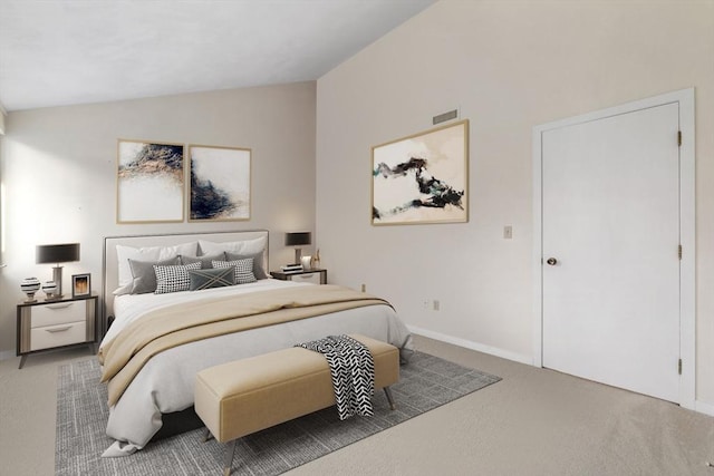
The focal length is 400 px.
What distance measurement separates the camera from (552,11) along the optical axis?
332 cm

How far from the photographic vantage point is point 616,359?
3.01 metres

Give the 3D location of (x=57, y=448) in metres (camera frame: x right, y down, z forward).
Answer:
(-1.64, 1.15, 2.20)

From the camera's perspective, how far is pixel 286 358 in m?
2.34

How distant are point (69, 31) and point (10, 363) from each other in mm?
3036

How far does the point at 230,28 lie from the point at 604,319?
397cm

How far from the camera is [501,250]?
3.75 meters

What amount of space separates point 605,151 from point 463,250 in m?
1.53

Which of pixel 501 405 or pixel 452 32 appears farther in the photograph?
pixel 452 32

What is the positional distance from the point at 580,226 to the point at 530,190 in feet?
1.73

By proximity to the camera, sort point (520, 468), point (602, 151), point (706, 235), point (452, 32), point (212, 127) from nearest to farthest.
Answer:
point (520, 468)
point (706, 235)
point (602, 151)
point (452, 32)
point (212, 127)

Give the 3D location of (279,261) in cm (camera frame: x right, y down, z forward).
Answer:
(-112, 34, 582)

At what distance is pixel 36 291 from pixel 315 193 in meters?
3.61

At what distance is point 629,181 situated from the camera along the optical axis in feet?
9.61

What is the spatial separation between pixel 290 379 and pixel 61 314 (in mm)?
3005

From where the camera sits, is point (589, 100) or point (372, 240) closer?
point (589, 100)

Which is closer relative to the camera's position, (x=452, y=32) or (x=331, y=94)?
(x=452, y=32)

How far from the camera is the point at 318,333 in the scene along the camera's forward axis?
291cm

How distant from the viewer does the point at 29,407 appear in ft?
9.02

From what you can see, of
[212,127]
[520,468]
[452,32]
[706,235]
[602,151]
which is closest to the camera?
[520,468]

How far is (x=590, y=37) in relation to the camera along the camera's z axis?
3.10 m

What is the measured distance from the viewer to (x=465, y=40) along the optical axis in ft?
13.2

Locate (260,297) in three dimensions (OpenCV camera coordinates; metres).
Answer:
(-0.78, 0.48, 3.27)
